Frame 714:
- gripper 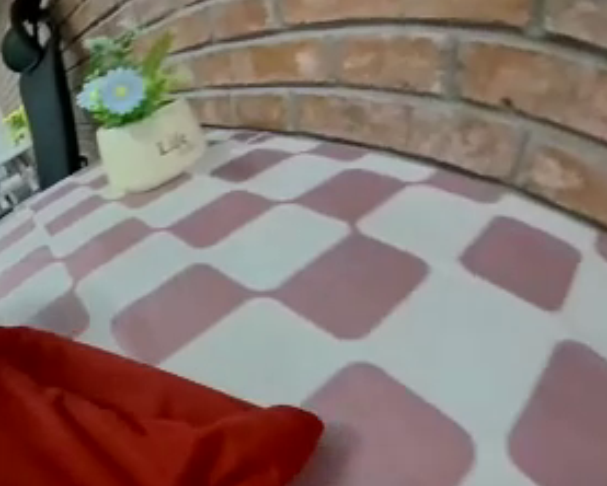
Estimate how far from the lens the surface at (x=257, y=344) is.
0.163 metres.
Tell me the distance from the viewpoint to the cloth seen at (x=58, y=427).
About 0.108 metres.
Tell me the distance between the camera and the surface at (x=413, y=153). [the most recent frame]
The camera is 0.329 metres from the surface at (x=413, y=153).
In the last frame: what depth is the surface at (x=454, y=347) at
It's about 0.155 metres away.
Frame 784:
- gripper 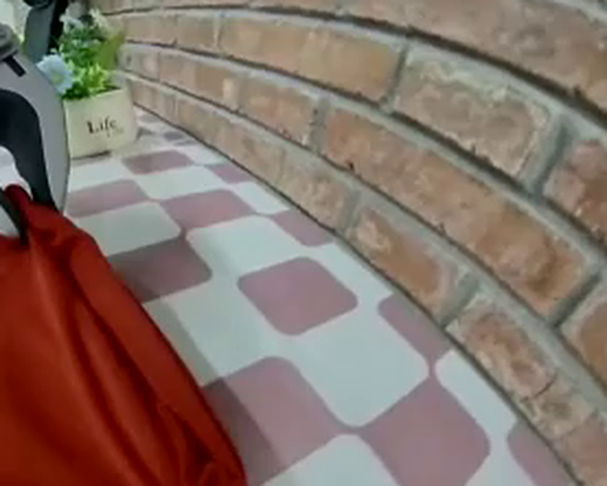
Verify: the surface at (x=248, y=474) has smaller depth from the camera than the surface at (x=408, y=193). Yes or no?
Yes
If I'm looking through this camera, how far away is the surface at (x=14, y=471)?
0.086 metres, roughly.
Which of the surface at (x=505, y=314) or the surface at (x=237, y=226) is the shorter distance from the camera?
The surface at (x=505, y=314), it seems.
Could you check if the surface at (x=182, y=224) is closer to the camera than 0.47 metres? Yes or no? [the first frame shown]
Yes
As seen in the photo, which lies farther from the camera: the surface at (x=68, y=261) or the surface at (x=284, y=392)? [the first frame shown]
The surface at (x=68, y=261) is deeper.
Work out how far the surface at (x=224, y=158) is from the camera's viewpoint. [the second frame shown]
The camera is 0.444 metres from the surface at (x=224, y=158).
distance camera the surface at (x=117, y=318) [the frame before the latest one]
I'd estimate 0.189 metres.
